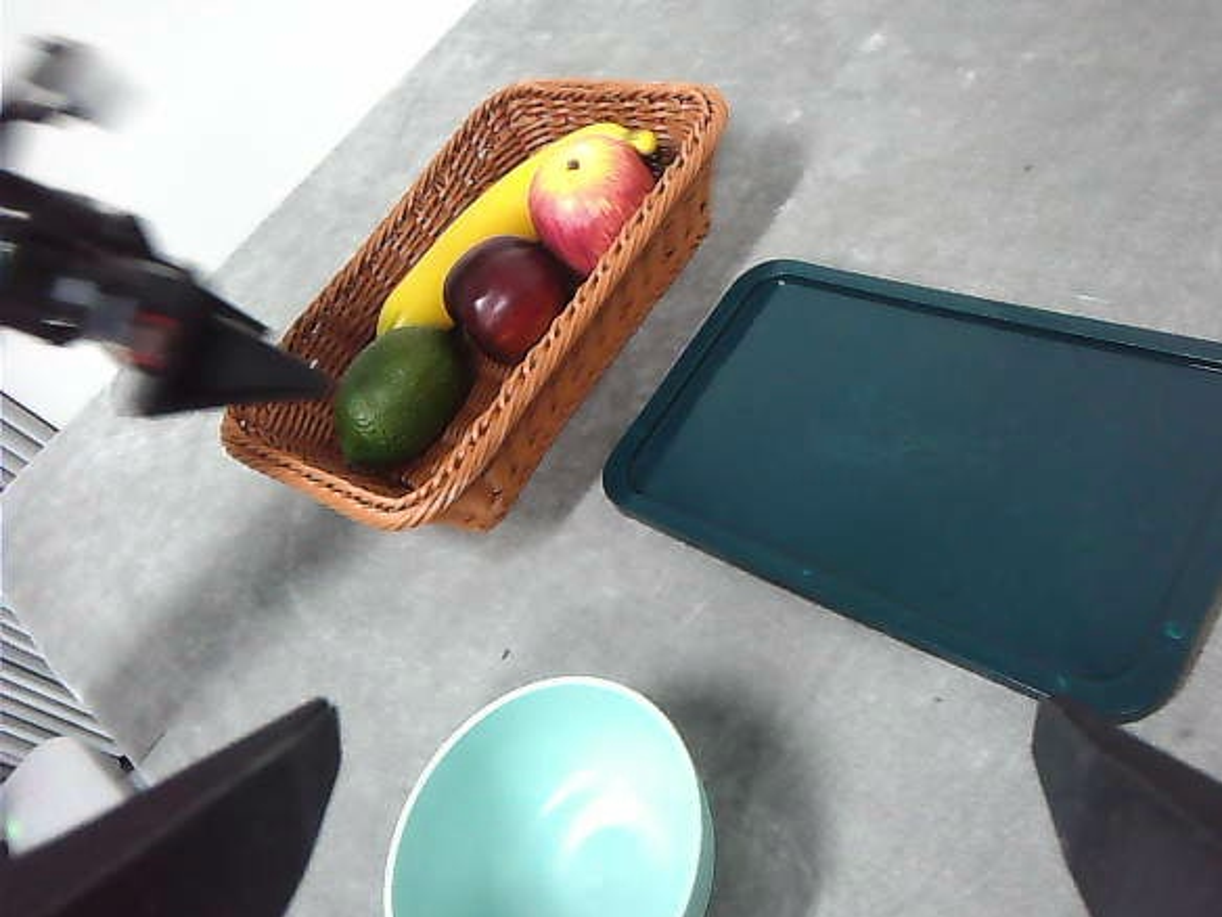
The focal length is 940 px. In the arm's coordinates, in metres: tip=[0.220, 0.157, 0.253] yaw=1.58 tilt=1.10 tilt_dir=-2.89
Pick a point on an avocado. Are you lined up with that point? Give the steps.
Avocado: pixel (400, 394)
Where the gripper would land if lowered vertically: below the image
Offset right in the image: about -0.236 m
Offset up in the image: about 0.297 m
Image right, in the arm's axes = (cos(yaw), sin(yaw)) = (cos(1.58), sin(1.58)) = (-0.009, 1.000)
Image up, in the arm's axes = (-sin(yaw), cos(yaw)) = (-1.000, -0.009)
Move = offset right * image right + offset up * image up = -0.236 * (-0.009, 1.000) + 0.297 * (-1.000, -0.009) = (-0.295, -0.239) m
Goal = tip + move = (0.220, 0.157) + (-0.295, -0.239) = (-0.075, -0.082) m
Distance to move = sqrt((-0.295)^2 + (-0.239)^2) = 0.380 m
Lined up (within 0.02 m)? 0.380 >= 0.02, so no
